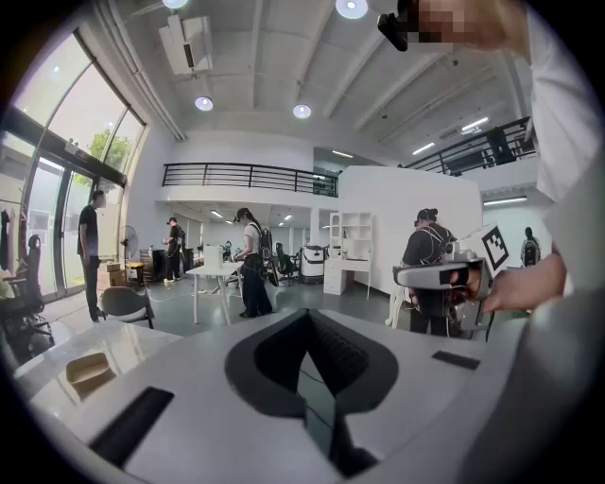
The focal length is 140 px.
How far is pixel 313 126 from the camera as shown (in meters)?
4.399

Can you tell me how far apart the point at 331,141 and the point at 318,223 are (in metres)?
3.311

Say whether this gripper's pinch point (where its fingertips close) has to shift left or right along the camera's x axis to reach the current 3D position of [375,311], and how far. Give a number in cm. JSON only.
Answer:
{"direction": "right", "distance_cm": 113.5}

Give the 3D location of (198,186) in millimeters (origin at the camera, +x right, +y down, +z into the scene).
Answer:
(-3179, -1630, 3554)

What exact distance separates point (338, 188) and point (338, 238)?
2101mm

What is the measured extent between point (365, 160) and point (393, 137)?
1.601 meters

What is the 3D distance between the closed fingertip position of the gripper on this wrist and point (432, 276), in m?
0.178

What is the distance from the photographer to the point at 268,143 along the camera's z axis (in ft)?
13.969

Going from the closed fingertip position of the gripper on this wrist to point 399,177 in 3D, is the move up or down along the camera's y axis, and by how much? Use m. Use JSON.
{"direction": "up", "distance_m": 1.372}

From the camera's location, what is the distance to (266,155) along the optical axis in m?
4.246

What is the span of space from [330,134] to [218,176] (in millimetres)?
4257

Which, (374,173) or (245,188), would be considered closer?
(374,173)

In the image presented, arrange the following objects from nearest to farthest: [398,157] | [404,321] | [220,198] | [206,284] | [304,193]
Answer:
[404,321], [206,284], [220,198], [304,193], [398,157]

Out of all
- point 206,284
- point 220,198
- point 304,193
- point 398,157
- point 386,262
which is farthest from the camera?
point 398,157

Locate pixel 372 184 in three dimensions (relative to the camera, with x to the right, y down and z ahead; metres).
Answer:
(1.648, -1.366, 3.147)

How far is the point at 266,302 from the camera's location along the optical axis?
2.035 m

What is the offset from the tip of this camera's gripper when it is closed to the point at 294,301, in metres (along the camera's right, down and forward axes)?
(-0.207, 1.084, 2.455)

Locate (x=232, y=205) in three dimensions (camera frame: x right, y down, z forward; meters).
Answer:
(-2.411, -1.170, 4.350)

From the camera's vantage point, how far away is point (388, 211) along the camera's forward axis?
8.981ft

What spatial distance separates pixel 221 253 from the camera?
1917 mm

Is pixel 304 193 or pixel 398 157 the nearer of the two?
pixel 304 193

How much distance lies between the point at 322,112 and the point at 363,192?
3.709 m

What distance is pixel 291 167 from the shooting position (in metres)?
4.509

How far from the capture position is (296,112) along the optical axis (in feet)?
10.515

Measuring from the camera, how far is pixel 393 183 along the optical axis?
2.622 m

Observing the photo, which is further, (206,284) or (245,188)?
(245,188)

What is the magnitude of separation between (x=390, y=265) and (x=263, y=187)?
13.308 feet
